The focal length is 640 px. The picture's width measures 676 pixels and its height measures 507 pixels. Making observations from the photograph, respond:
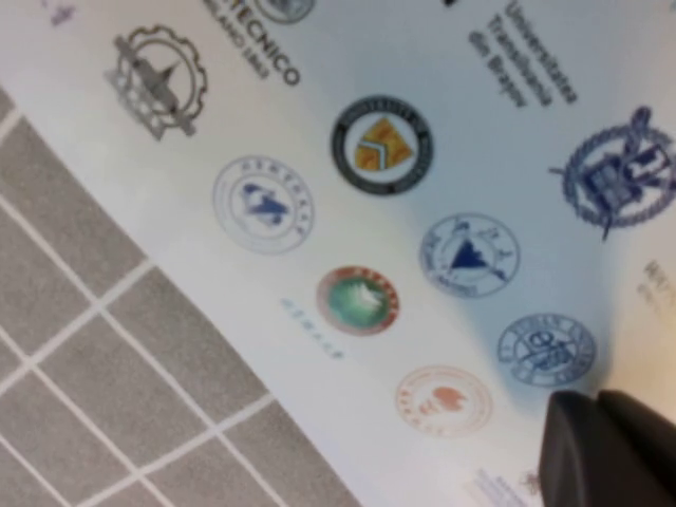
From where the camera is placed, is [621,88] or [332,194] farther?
[332,194]

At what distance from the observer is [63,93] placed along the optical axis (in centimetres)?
12.5

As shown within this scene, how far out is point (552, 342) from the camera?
0.397 ft

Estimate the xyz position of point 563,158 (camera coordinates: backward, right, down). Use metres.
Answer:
(-0.105, 0.037, -0.018)

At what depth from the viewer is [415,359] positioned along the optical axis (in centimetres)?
13.1

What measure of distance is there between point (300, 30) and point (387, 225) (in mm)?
37

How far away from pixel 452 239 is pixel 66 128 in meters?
0.079

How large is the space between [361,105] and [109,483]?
0.510 feet

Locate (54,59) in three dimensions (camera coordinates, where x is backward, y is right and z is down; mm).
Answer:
(-122, -53, -39)

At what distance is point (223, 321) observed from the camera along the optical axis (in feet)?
0.457

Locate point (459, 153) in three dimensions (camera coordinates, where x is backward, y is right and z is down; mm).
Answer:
(-109, 21, -19)

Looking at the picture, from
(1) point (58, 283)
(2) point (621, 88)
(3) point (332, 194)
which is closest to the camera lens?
(2) point (621, 88)

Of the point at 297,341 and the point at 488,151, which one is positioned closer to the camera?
the point at 488,151

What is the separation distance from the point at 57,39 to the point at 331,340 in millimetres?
78

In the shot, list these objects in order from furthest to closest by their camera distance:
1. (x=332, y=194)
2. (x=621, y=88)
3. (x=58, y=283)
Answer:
(x=58, y=283)
(x=332, y=194)
(x=621, y=88)

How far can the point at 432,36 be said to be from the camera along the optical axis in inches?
3.99

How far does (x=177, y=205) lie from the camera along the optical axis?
0.128m

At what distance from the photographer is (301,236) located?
124mm

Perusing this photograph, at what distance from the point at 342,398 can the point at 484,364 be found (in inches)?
1.28

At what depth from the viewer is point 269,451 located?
0.180m

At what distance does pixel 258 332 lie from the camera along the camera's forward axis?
13.8 centimetres

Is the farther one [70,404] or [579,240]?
[70,404]
